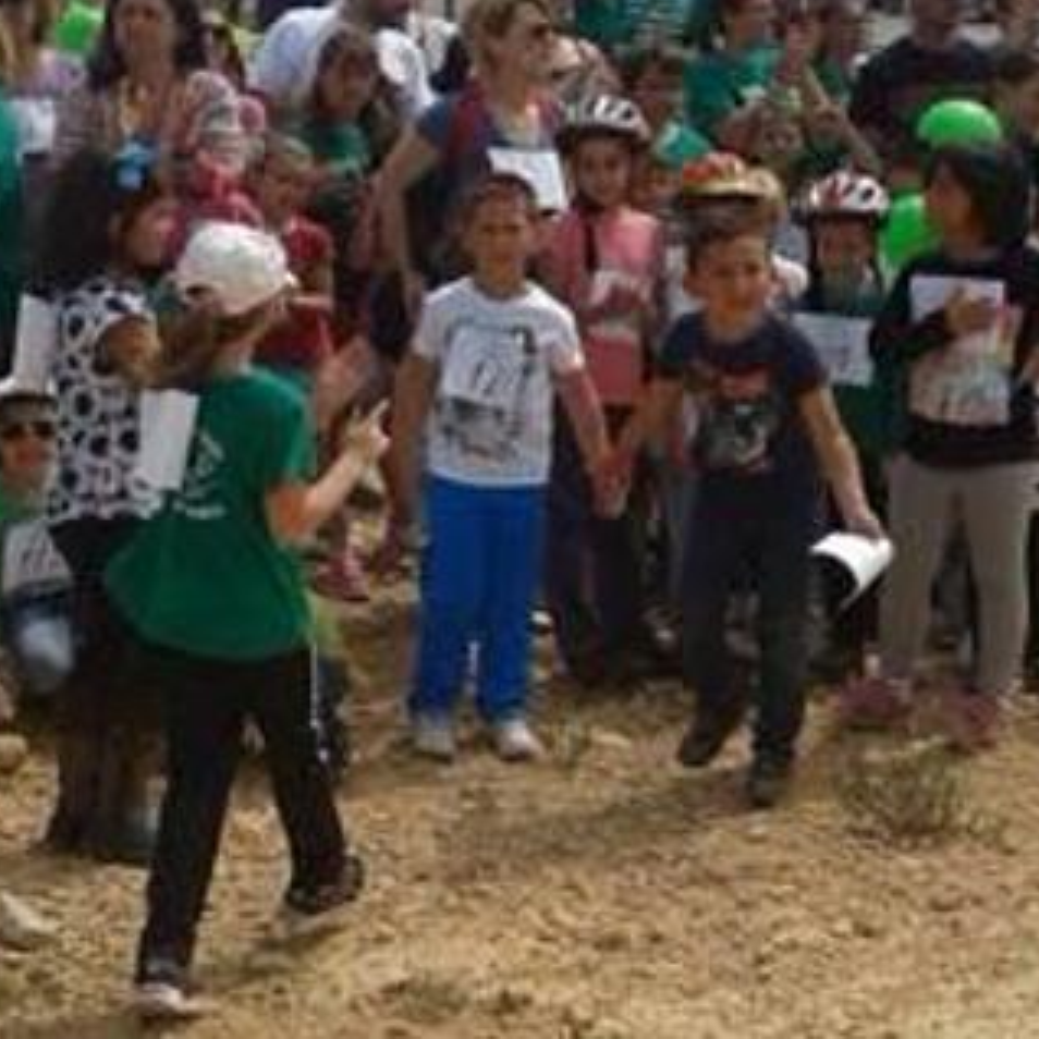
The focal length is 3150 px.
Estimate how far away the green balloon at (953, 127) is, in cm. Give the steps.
Edge pixels: (913, 128), (1002, 124)
True span ≈ 23.4 cm
Span in pixels = √((1002 − 913)² + (128 − 124)²) = 89 px
Distance = focal length × true span / span in pixels = 3150 × 23.4 / 89 = 828.2 cm
